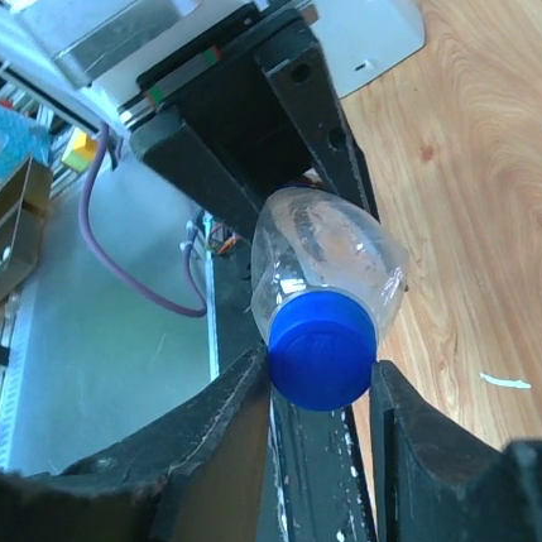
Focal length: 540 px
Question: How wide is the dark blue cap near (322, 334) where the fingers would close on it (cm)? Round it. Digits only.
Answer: 3

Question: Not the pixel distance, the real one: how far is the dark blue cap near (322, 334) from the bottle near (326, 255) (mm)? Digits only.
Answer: 39

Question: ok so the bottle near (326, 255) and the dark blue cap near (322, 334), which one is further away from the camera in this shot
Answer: bottle

